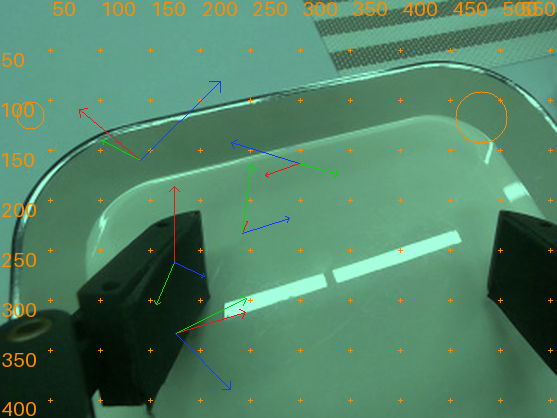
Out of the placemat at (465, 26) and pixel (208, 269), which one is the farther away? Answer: placemat at (465, 26)
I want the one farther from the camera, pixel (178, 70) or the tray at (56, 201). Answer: pixel (178, 70)
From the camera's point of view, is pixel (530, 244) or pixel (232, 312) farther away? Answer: pixel (232, 312)
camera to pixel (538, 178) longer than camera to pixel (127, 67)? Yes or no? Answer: No.
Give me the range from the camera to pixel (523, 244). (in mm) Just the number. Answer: 79
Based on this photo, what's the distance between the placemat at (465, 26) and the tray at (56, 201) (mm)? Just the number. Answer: 184
